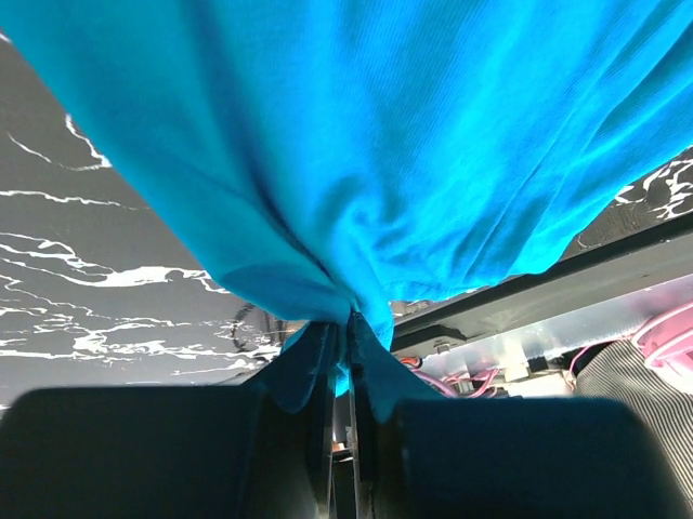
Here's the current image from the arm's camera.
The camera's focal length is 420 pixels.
What's the distance from my viewpoint to the spot at pixel (375,162)? (Unit: m) No need to be exact. Leave out the unit. -> 0.11
What's the distance from my viewpoint to the spot at pixel (392,278)? (Unit: m) No need to be exact. Leave out the unit. -> 0.17
What's the distance from my viewpoint to the spot at pixel (20,390)? (Unit: m) No need to be exact. Leave out the unit. -> 0.26
What's the distance from my viewpoint to the spot at pixel (103,57)? (Unit: m) No need to be exact. Leave out the unit. -> 0.07
What's the distance from my viewpoint to the spot at pixel (299,18)? (Unit: m) No need to be exact. Leave out the unit. -> 0.07
